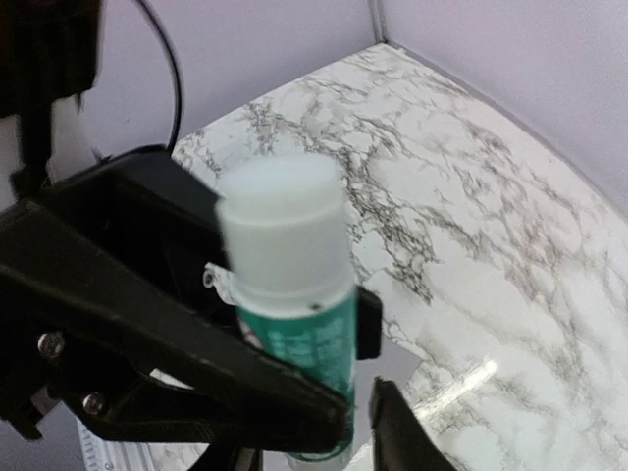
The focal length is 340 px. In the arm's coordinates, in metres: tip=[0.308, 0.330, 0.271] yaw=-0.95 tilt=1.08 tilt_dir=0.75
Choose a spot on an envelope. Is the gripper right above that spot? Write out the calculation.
Envelope: at (397, 365)
Where the gripper would land: (309, 405)
Error right in the image ≈ 0.036 m
Error up in the image ≈ 0.064 m
Image right, in the arm's axes = (cos(yaw), sin(yaw)) = (cos(-0.95), sin(-0.95)) = (0.582, -0.813)
Image up, in the arm's axes = (-sin(yaw), cos(yaw)) = (0.813, 0.582)
Move = error right × image right + error up × image up = 0.036 × (0.582, -0.813) + 0.064 × (0.813, 0.582) = (0.073, 0.008) m
Goal = tip + move = (0.308, 0.330) + (0.073, 0.008) = (0.381, 0.338) m
Length of the move = √(0.073² + 0.008²) = 0.073 m
Lined up (within 0.02 m)? 0.073 ≥ 0.02, so no
